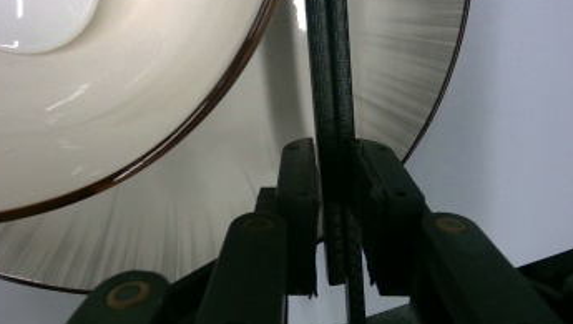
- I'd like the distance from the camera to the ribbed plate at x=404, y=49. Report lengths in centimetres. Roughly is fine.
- The depth is 11 centimetres.
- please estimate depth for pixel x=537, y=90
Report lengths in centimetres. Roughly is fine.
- Looks like 15 centimetres.
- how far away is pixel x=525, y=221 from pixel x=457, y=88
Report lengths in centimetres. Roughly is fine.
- Around 9 centimetres, point to point.
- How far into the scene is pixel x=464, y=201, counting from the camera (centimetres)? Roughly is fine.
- It's about 17 centimetres away.
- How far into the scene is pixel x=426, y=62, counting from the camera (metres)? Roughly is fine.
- Around 0.11 metres.
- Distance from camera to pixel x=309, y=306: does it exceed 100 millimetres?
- Yes
